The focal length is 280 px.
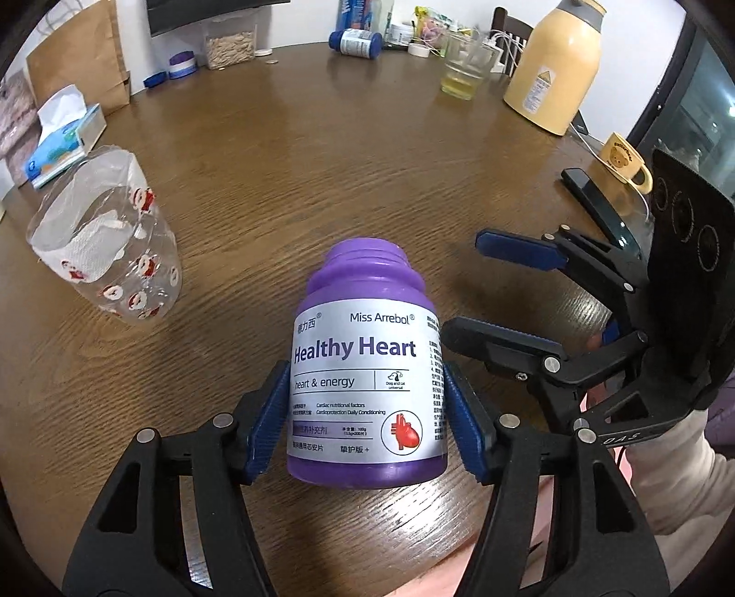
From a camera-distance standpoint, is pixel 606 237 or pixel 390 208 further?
pixel 606 237

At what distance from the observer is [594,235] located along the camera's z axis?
248 millimetres

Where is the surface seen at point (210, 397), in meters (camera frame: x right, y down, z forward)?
(-0.084, 0.057, 0.129)

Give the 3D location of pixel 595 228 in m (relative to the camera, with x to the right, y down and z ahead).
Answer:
(0.281, -0.079, 0.256)

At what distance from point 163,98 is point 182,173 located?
0.28 meters

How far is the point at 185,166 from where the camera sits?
21.0 cm

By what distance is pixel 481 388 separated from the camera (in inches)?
5.93

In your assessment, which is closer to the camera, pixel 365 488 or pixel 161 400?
pixel 365 488

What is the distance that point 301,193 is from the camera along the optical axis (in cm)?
20.5

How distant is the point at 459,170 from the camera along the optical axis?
251mm

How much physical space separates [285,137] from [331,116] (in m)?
0.07

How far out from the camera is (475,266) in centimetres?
19.4

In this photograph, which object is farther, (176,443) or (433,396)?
(433,396)

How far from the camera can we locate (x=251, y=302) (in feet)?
0.52

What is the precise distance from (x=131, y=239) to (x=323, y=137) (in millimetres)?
210

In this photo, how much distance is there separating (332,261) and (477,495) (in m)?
0.15

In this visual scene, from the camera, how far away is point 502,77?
55.9 centimetres

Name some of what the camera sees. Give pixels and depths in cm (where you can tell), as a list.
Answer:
- bear mug (628, 160)
- yellow jug (555, 64)
- blue bottle (356, 41)
- clear plastic cup (106, 258)
- tissue box (64, 142)
- purple lidless bottle (363, 348): 8.9 cm
